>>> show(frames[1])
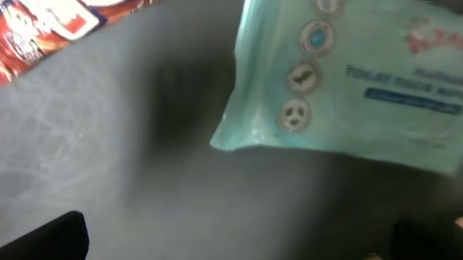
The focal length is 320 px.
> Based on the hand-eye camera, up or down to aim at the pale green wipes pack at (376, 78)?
Up.
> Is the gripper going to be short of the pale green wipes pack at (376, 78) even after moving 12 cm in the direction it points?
No.
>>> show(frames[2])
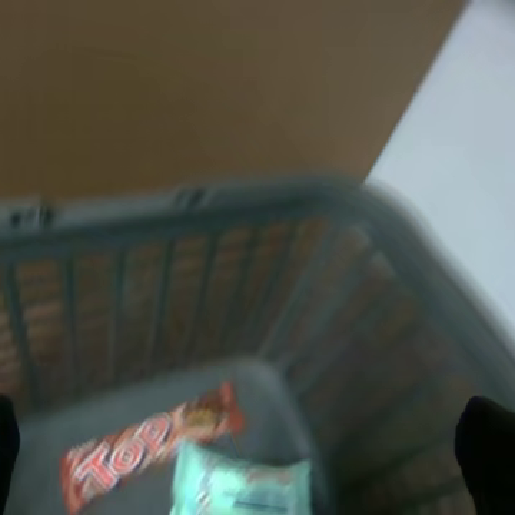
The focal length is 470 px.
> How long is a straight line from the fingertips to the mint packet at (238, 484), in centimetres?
36.6 cm.
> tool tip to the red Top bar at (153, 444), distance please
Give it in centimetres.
37.2 cm.
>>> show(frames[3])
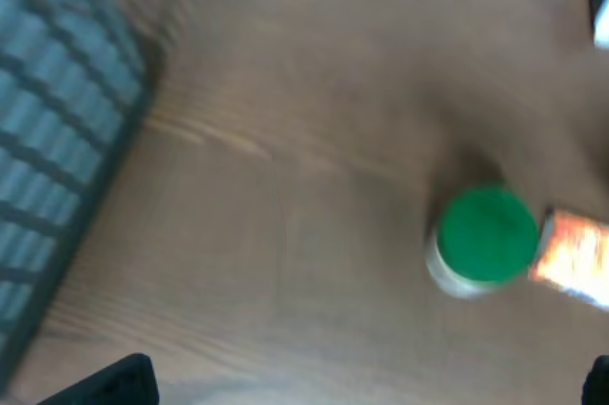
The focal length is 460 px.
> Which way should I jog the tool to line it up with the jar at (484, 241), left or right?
Right.
